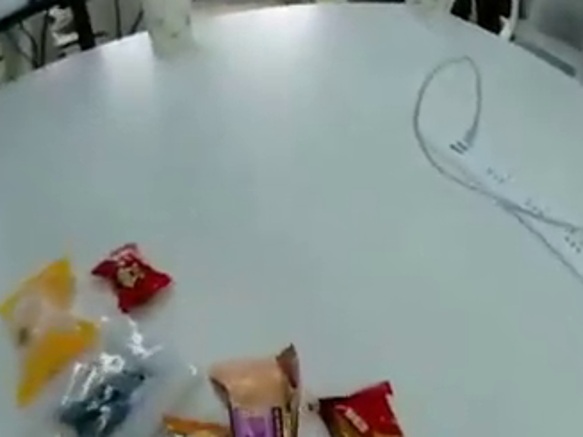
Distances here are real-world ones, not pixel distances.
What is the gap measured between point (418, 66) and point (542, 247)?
306mm

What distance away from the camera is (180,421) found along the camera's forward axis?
0.13 metres

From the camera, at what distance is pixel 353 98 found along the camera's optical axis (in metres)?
0.35

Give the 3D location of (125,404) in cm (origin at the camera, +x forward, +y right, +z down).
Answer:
(13.2, -6.9, 7.5)

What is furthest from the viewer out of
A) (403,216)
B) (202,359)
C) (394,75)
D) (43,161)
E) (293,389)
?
(394,75)

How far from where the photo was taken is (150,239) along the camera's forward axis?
0.21 metres

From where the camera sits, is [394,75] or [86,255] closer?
[86,255]

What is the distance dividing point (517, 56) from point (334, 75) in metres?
0.50

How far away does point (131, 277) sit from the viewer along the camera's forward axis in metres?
0.17

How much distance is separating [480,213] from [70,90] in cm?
43.7

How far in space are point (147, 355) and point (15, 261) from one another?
124 millimetres

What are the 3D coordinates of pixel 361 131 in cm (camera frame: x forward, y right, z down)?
(30.8, 5.8, -7.4)

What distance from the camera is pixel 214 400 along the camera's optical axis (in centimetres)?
14.7

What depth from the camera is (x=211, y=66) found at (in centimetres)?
40.0

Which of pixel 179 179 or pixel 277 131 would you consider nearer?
pixel 179 179

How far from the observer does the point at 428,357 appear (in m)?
0.17

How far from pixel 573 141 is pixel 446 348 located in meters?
0.37

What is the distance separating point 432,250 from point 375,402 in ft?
0.36

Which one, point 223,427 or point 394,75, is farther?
point 394,75

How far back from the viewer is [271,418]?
0.381 ft

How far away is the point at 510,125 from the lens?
0.36 m

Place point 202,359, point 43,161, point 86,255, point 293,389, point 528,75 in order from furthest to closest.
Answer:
1. point 528,75
2. point 43,161
3. point 86,255
4. point 202,359
5. point 293,389

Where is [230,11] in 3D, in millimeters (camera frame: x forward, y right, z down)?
(3561, -596, -2224)
